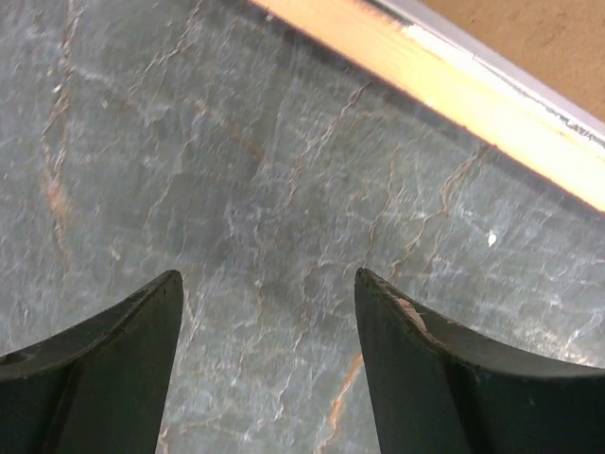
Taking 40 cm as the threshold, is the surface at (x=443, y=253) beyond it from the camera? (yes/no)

No.

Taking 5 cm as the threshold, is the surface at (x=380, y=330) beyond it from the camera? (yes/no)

Yes.

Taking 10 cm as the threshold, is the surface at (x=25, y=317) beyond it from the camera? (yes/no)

Yes.

